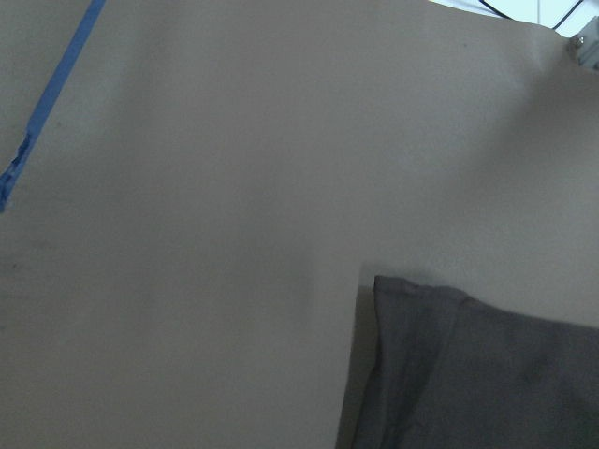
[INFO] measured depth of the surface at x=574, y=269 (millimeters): 290
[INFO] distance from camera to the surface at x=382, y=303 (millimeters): 261
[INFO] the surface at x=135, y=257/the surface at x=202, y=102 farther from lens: surface at x=202, y=102
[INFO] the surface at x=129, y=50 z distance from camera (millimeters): 305
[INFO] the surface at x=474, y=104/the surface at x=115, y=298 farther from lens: surface at x=474, y=104
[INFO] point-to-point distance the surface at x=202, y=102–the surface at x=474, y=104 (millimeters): 200
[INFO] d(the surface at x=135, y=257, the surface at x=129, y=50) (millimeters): 151
